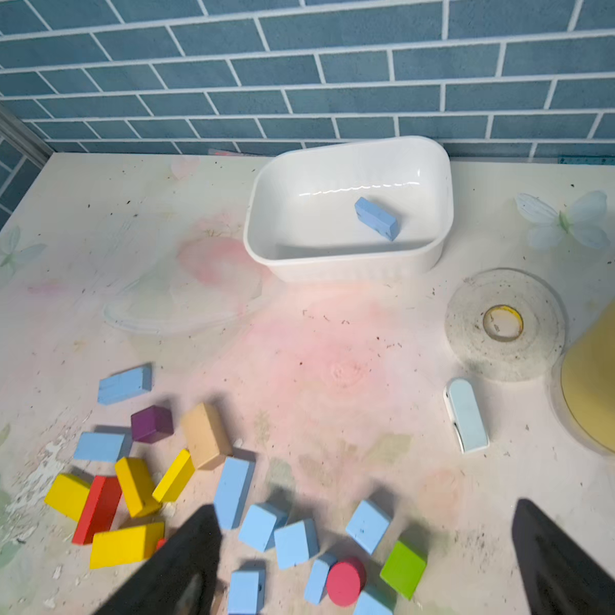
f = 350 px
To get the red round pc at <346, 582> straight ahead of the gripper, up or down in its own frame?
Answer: down
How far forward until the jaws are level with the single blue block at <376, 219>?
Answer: roughly 0.394 m
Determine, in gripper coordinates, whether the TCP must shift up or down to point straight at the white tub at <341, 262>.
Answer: down
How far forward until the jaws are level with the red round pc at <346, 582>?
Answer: roughly 0.109 m
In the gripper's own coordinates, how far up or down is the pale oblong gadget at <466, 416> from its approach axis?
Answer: down: 0.131 m
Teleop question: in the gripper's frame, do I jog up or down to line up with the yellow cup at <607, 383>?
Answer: down
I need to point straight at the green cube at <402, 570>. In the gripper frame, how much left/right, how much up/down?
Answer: right: 0.036 m / down: 0.220 m
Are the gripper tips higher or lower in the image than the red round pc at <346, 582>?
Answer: higher
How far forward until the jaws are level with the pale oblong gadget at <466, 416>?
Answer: roughly 0.188 m
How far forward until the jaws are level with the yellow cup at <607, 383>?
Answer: roughly 0.131 m
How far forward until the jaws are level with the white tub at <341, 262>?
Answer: roughly 0.314 m
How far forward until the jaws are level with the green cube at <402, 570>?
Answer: roughly 0.111 m
